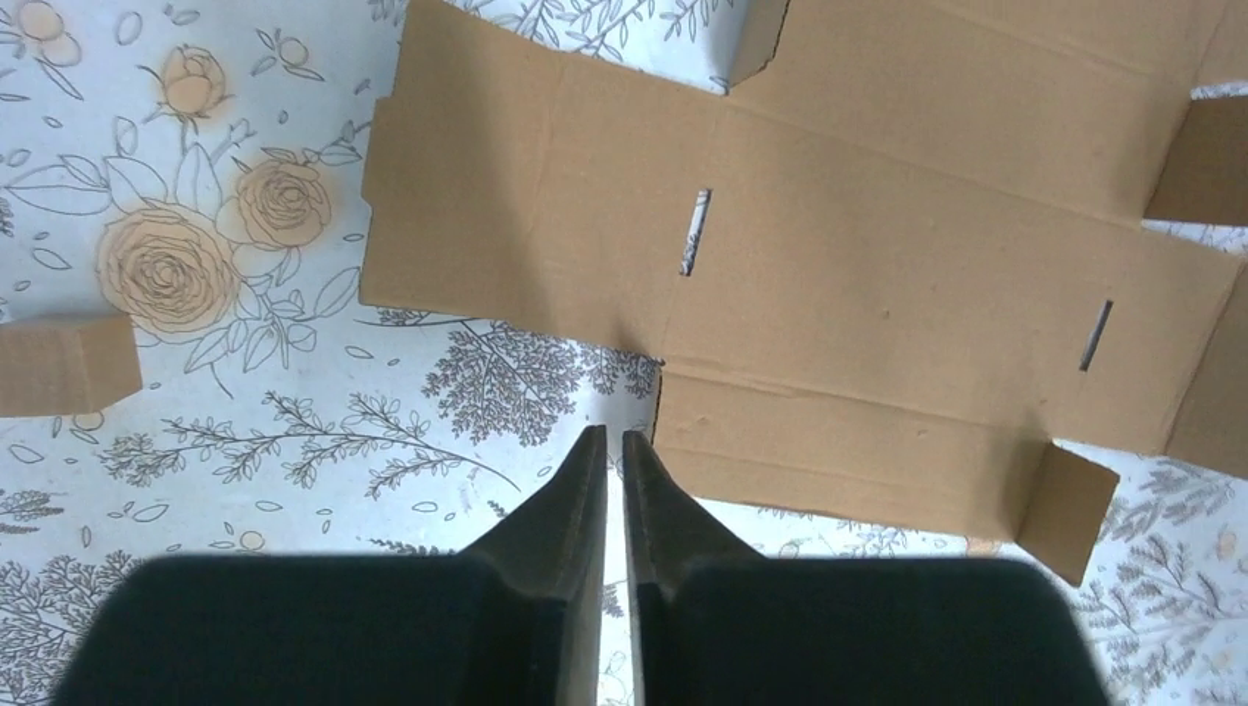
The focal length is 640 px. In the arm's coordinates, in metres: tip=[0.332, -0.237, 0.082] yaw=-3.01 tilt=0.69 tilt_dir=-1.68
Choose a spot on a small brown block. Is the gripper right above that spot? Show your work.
Small brown block: pixel (66, 353)
Going straight down, the gripper lands at: (578, 368)
Gap right in the picture ~ -0.142 m
Gap up in the picture ~ 0.015 m
Picture right, in the arm's axes = (cos(yaw), sin(yaw)) = (cos(-3.01), sin(-3.01)) = (-0.991, -0.131)
Picture up, in the arm's axes = (-sin(yaw), cos(yaw)) = (0.131, -0.991)
Move = gap right * picture right + gap up * picture up = -0.142 * (-0.991, -0.131) + 0.015 * (0.131, -0.991) = (0.143, 0.004) m
Goal = tip + move = (0.332, -0.237) + (0.143, 0.004) = (0.475, -0.233) m
Distance to move = sqrt(0.143**2 + 0.004**2) = 0.143 m
Lined up (within 0.02 m)? 0.143 >= 0.02, so no
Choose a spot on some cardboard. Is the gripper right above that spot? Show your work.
Cardboard: pixel (929, 315)
Going straight down, the gripper lands at: (578, 368)
Gap right in the picture ~ 0.133 m
Gap up in the picture ~ 0.017 m
Picture right, in the arm's axes = (cos(yaw), sin(yaw)) = (cos(-3.01), sin(-3.01)) = (-0.991, -0.131)
Picture up, in the arm's axes = (-sin(yaw), cos(yaw)) = (0.131, -0.991)
Move = gap right * picture right + gap up * picture up = 0.133 * (-0.991, -0.131) + 0.017 * (0.131, -0.991) = (-0.130, -0.034) m
Goal = tip + move = (0.332, -0.237) + (-0.130, -0.034) = (0.202, -0.271) m
Distance to move = sqrt((-0.130)**2 + (-0.034)**2) = 0.134 m
Lined up (within 0.02 m)? 0.134 >= 0.02, so no
